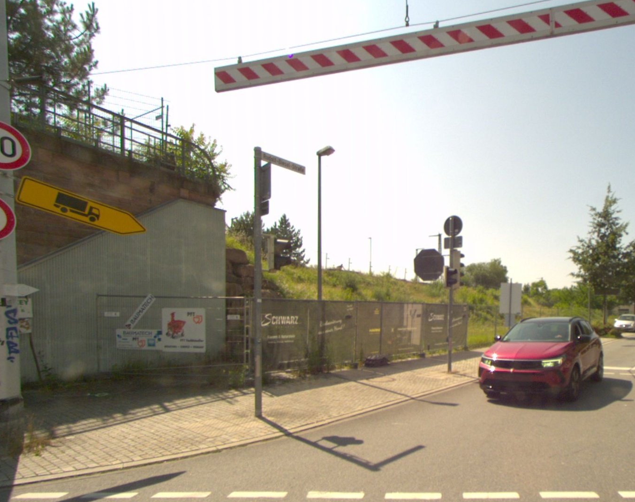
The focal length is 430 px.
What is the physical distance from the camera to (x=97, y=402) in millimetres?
9334

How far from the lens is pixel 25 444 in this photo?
673 centimetres

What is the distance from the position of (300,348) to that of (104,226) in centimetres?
550

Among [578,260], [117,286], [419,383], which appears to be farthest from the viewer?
[578,260]

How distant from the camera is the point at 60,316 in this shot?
37.0 ft

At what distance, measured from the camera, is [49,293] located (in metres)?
11.2

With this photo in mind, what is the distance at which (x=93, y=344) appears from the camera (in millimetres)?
11615

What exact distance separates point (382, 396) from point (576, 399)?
404cm

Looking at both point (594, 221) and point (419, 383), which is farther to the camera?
point (594, 221)

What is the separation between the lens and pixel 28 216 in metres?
6.68

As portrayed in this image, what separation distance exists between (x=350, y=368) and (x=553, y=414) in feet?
21.6

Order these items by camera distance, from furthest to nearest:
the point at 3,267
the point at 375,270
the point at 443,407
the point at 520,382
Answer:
the point at 375,270
the point at 3,267
the point at 443,407
the point at 520,382

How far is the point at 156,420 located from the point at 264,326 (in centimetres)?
328

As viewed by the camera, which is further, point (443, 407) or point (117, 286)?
point (117, 286)

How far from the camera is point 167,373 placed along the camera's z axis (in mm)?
12354

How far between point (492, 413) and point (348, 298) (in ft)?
69.5

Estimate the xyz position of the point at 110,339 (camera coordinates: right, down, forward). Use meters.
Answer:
(-4.84, 2.29, 11.93)

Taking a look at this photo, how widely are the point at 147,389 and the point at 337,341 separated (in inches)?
179

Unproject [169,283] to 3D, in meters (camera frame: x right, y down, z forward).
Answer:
(-3.82, 0.98, 13.24)

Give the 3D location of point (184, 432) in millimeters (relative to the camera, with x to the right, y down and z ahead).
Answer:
(-1951, 2800, 6913)

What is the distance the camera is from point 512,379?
23.5ft

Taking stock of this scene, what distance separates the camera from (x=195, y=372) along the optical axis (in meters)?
12.3

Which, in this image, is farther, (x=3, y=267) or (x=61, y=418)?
(x=3, y=267)
